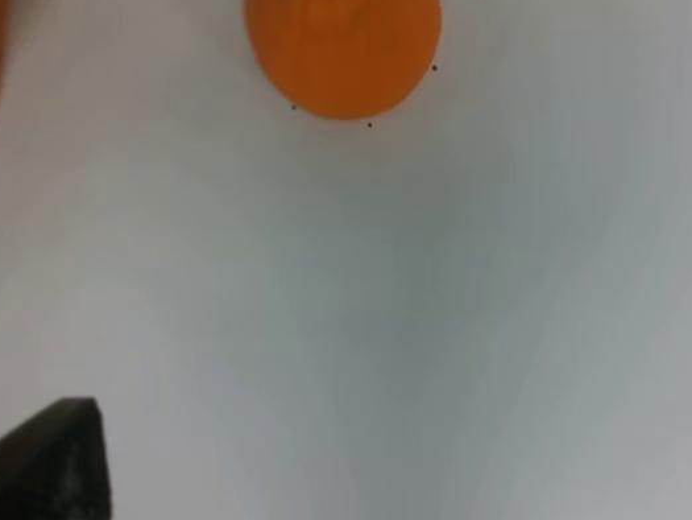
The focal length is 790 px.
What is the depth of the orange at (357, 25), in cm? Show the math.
Real size ~ 8.2 cm
Edge pixels: (247, 25), (440, 25)
Apparent size = 440 - 247 = 193 px
Distance from the camera = focal length * real size / apparent size = 790 * 8.2 / 193 = 33.6 cm
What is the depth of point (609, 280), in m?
0.35
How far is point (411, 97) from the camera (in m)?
0.37
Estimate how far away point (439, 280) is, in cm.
35.8
